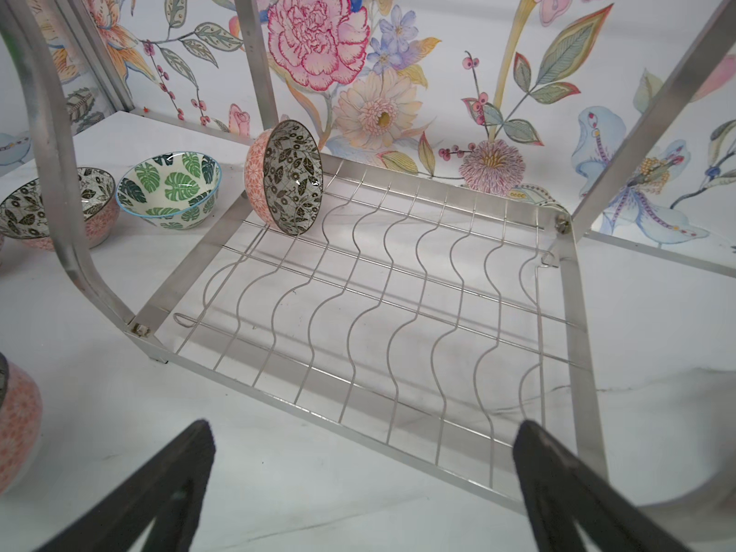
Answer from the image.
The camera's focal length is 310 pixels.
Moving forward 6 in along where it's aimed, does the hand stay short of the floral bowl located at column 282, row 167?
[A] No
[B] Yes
[B] Yes
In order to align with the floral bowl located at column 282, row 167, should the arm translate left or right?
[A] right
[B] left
[B] left
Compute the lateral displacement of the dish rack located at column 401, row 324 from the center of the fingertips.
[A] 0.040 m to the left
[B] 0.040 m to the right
[B] 0.040 m to the right
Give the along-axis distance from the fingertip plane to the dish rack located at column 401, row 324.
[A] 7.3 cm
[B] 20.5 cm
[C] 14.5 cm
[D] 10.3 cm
[B] 20.5 cm
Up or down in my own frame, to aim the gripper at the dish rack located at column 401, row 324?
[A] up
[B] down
[B] down
